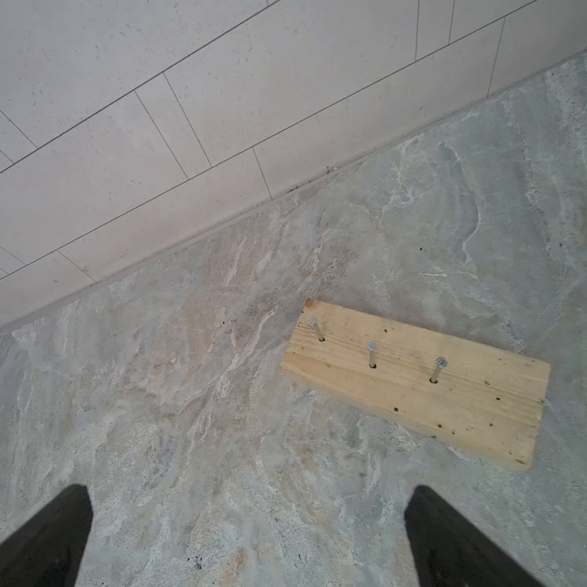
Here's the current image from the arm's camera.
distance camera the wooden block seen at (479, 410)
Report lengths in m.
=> ~0.265 m
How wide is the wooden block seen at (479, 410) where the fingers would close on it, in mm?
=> ~85 mm
